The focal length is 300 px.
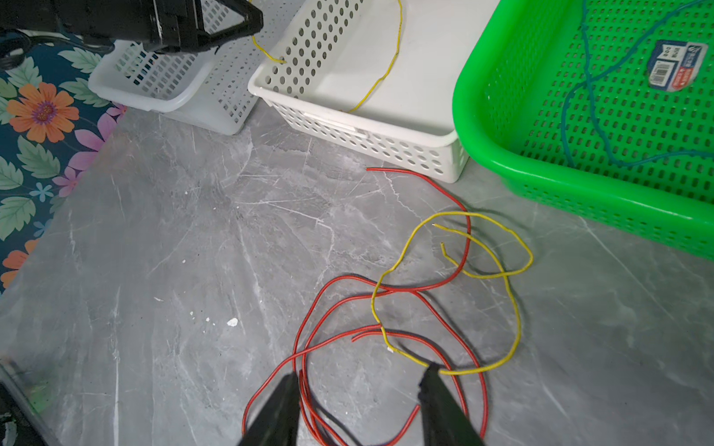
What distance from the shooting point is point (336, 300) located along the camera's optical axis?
0.970ft

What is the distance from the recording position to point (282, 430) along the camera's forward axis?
84mm

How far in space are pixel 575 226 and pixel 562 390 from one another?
0.120m

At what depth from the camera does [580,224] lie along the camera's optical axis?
9.89 inches

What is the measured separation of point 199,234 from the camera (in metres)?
0.395

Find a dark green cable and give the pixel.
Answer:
(590, 81)

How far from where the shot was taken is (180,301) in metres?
0.361

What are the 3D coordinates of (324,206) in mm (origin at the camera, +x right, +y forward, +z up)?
(-38, 345, 19)

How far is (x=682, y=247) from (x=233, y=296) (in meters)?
0.394

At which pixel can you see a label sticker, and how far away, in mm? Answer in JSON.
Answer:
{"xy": [672, 67], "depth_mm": 264}

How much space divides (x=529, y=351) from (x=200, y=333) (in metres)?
0.324

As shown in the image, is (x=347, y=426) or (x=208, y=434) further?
(x=208, y=434)

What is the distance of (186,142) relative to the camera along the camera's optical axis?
0.488 meters

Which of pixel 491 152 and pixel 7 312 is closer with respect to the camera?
pixel 491 152

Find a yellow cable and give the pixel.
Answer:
(515, 311)

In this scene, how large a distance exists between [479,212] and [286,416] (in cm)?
24.5

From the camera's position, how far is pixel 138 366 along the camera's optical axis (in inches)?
13.56

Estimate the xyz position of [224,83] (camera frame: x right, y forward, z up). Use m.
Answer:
(-0.167, 0.369, 0.163)

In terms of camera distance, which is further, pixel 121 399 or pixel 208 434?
pixel 121 399

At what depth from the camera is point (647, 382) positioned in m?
0.202
